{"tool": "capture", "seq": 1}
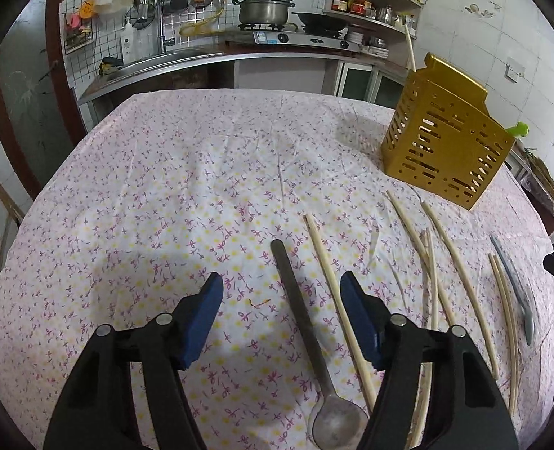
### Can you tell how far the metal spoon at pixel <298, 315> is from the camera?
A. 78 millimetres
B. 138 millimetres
B

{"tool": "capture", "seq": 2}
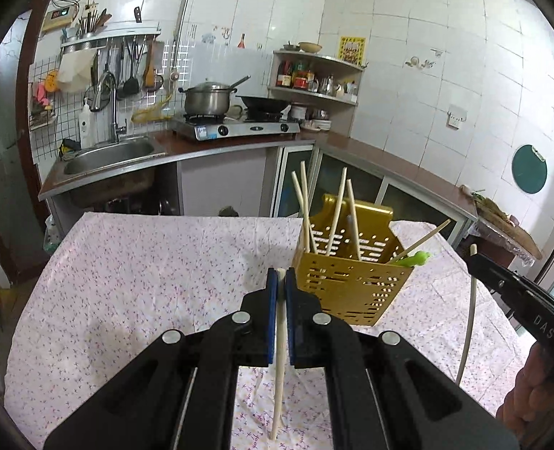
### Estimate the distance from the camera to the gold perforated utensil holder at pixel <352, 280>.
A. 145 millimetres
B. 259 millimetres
B

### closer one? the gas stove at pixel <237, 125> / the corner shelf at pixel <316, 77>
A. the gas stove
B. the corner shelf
A

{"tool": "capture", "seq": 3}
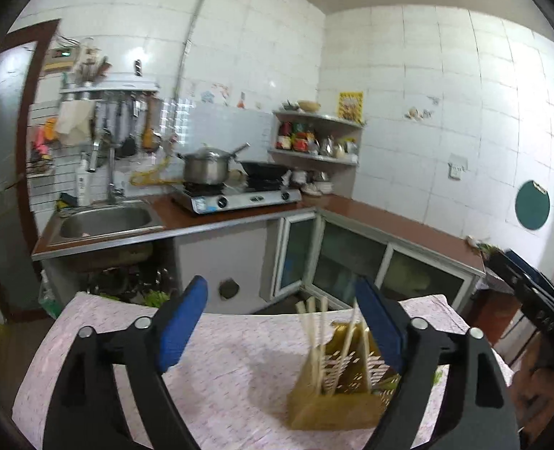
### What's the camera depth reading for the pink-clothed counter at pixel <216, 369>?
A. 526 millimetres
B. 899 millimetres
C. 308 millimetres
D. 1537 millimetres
C

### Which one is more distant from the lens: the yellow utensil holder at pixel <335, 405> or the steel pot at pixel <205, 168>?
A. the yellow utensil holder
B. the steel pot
B

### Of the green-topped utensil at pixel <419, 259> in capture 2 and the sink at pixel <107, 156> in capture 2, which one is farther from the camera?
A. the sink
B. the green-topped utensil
A

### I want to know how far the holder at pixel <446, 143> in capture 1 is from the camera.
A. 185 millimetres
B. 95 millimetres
A

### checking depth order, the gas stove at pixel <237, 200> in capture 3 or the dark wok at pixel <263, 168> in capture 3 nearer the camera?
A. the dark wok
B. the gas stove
B

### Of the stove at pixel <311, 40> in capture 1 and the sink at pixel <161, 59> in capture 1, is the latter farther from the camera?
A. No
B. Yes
A

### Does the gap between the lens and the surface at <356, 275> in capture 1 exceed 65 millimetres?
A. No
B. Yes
B

